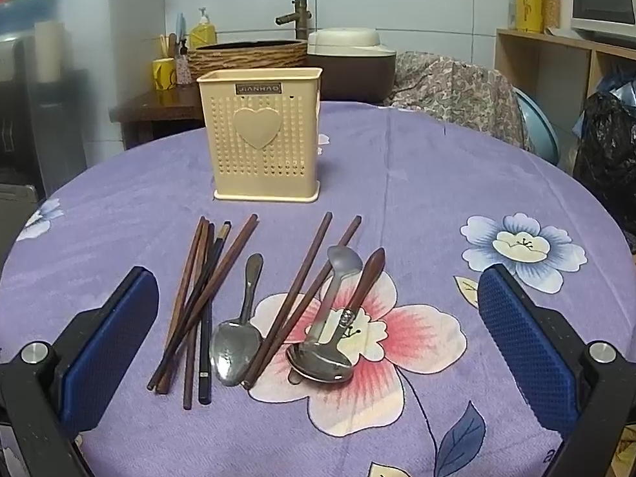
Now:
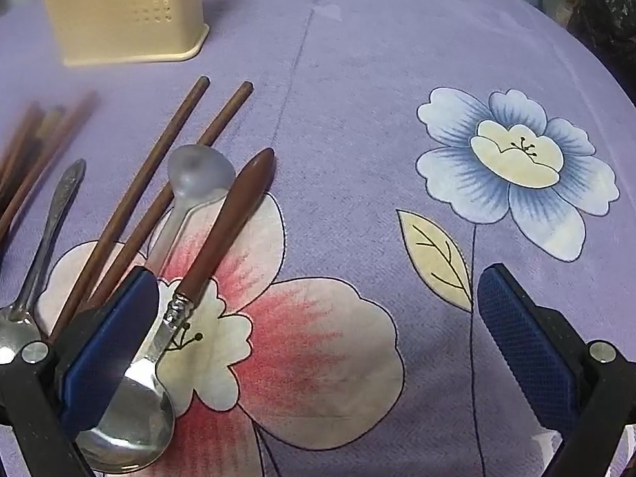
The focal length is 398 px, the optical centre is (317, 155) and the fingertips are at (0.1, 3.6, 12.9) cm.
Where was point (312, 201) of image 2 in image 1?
[408, 273]
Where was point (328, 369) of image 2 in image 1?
[428, 340]
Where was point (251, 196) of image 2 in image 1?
[375, 271]
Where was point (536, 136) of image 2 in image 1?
[532, 237]
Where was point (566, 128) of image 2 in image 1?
[553, 230]
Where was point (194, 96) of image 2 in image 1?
[325, 223]
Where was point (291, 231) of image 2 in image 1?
[399, 286]
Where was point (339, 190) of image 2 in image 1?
[422, 268]
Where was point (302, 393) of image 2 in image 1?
[417, 350]
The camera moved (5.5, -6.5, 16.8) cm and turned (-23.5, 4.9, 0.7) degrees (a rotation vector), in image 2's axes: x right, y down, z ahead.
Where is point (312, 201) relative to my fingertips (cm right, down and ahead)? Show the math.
Match in image 1: (408, 273)
Lens distortion: too large to triangulate
Estimated depth ≈ 20.0 cm
Right of the camera = (x − centre x) × depth / focal length = (312 − 317) × 20.0 / 398 = -0.3 cm
Down from the camera = (y − centre y) × depth / focal length = (201 − 155) × 20.0 / 398 = 2.3 cm
From the fingertips = (right, down, depth) − fingertips = (-0.3, 2.3, 20.0) − (0.1, 3.6, 12.9) = (-0.4, -1.3, 7.1) cm
Would the fingertips close on that exact spot? no
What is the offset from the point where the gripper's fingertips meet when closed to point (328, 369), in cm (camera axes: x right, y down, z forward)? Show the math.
Match in image 1: (428, 340)
Lens distortion: large, but it has little effect on this depth
With the camera's turn undone = (428, 340) rotated by (23.5, -4.9, -0.7) degrees = (384, 162)
Parallax in y = 162 − 369 = -207 px
Pixels from centre = 162 − 155 = 7 px
Depth = (focal length × move down − pixels from centre × move ahead) / parallax = (398 × (-6.5) − 7 × 16.8) / (-207) = (-2587 − 117.6) / (-207) = -2704.6 / (-207) = 13.1 cm
Right of the camera ≈ 0.4 cm
Down from the camera ≈ 7.8 cm
From the fingertips = (right, down, depth) − fingertips = (0.4, 7.8, 13.1) − (0.1, 3.6, 12.9) = (0.3, 4.2, 0.2) cm
Would the fingertips close on that exact spot? no
